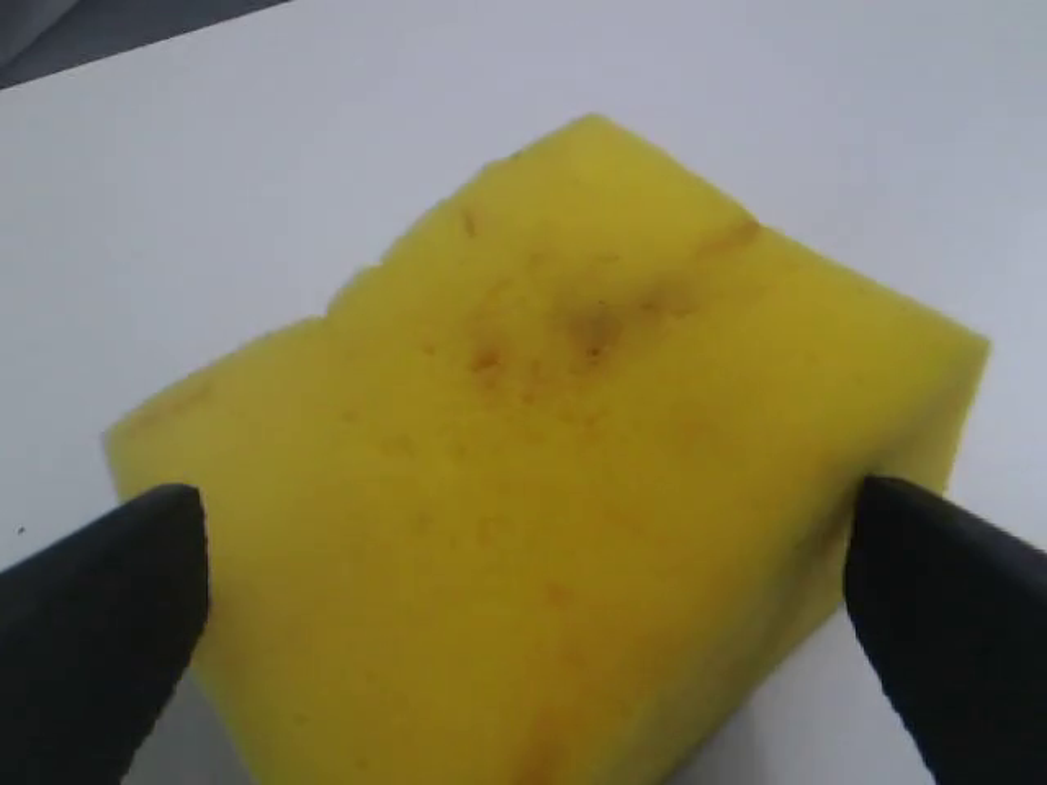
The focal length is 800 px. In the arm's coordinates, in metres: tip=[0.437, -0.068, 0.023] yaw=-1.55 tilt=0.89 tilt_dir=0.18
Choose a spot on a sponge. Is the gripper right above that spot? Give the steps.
Sponge: pixel (529, 494)
Spot straight below the gripper: (531, 570)
Gap right in the picture ≈ -0.001 m
Gap up in the picture ≈ 0.013 m
Picture right, in the arm's axes = (cos(yaw), sin(yaw)) = (cos(-1.55), sin(-1.55)) = (0.021, -1.000)
Picture up, in the arm's axes = (-sin(yaw), cos(yaw)) = (1.000, 0.021)
Move = gap right · picture right + gap up · picture up = -0.001 · (0.021, -1.000) + 0.013 · (1.000, 0.021) = (0.013, 0.001) m
Target = tip + move = (0.437, -0.068) + (0.013, 0.001) = (0.450, -0.067) m
Length of the move = √(0.013² + 0.001²) = 0.013 m
Lined up (within 0.02 m)? 0.013 < 0.02, so yes
